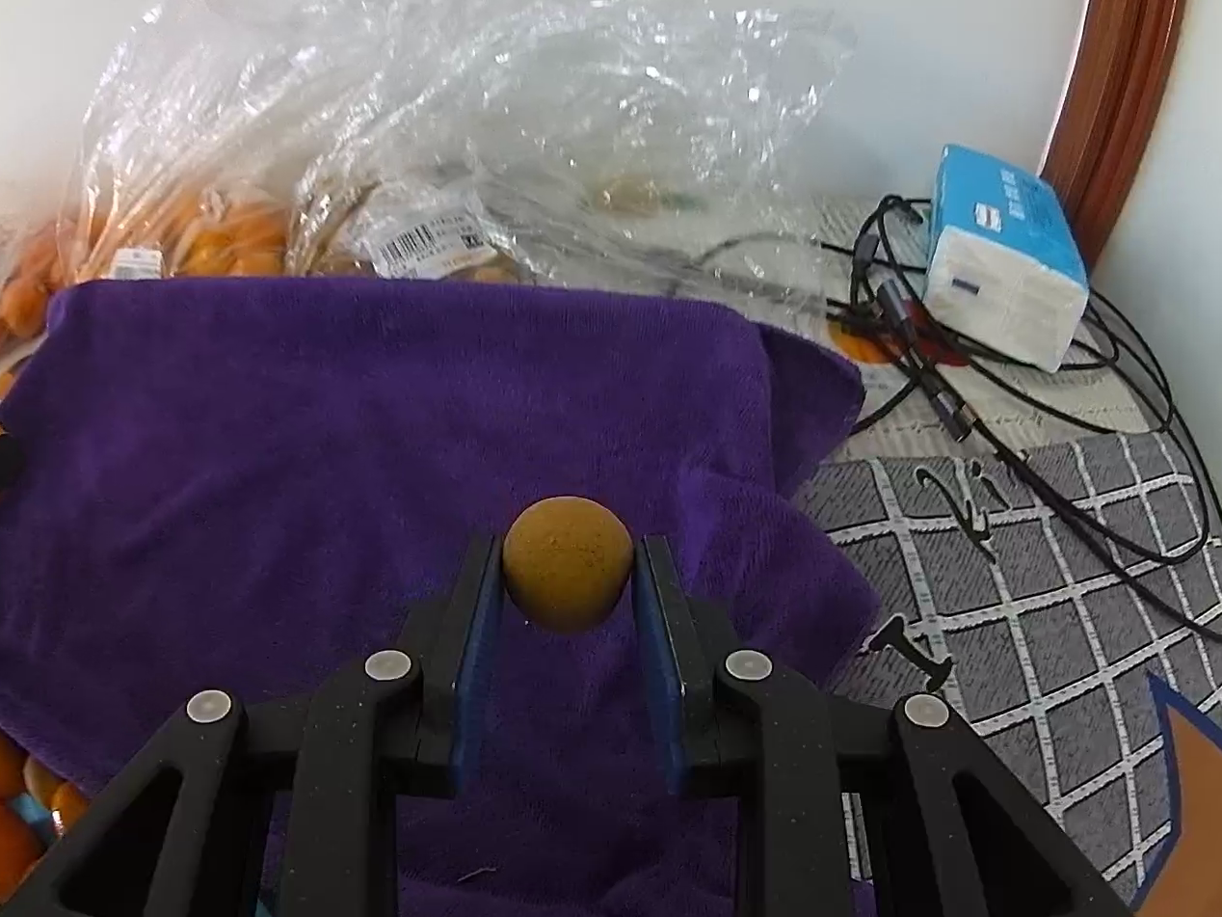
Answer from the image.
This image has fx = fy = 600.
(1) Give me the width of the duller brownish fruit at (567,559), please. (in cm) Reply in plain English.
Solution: The real-world width of the duller brownish fruit at (567,559) is close to 2.5 centimetres.
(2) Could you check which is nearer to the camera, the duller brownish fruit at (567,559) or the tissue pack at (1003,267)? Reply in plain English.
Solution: Looking at the duller brownish fruit at (567,559) and the tissue pack at (1003,267), the camera sits closer to the duller brownish fruit.
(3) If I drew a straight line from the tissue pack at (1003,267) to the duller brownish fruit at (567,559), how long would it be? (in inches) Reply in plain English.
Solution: Straight-line distance, the tissue pack at (1003,267) to the duller brownish fruit at (567,559): 10.1 inches.
